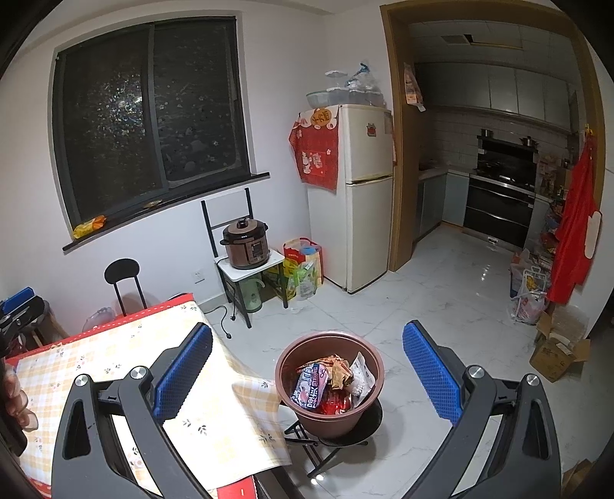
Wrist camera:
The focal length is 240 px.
Query: Of the rice cooker at (245, 245) and the brown round bin at (329, 399), which is a longer way from the camera?
Result: Probably the rice cooker.
Query: How far is the white fridge at (365, 191) to the surface at (121, 238) in feet?
Result: Around 5.3 ft.
Query: Which one is farther, camera-wise: the surface at (455, 365) or the surface at (213, 76)?
Result: That would be the surface at (213, 76).
Query: Tell me how far into the scene the white fridge at (365, 191) sits, measured from the camera. Use feet.
Result: Maybe 4.8 ft.
Query: What distance separates the surface at (269, 80) from the camera in feet?
Result: About 4.5 ft.
Query: If you measured from the camera, would the surface at (197, 294) or the surface at (492, 365) be closer?
Result: The surface at (492, 365), it seems.
Query: Check: the surface at (121, 238) nearer than 2 ft to camera? (yes/no)
Result: No
Query: For the log: distance between the rice cooker at (245, 245) and the brown round bin at (329, 399) in feet?
Result: It's about 3.4 ft.
